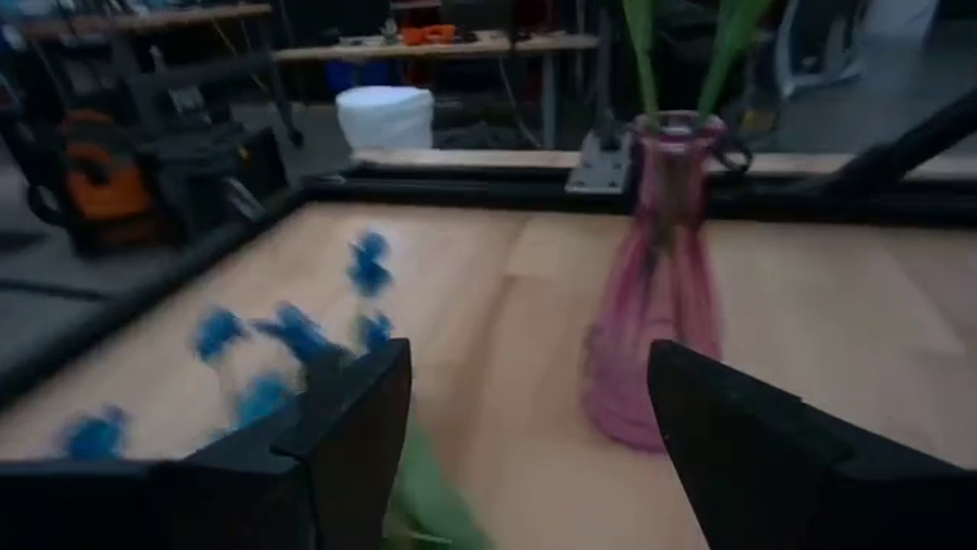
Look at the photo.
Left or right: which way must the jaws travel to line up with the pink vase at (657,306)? right
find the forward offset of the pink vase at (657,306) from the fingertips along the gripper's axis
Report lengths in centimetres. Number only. 9.5
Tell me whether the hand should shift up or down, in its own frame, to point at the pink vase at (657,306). down
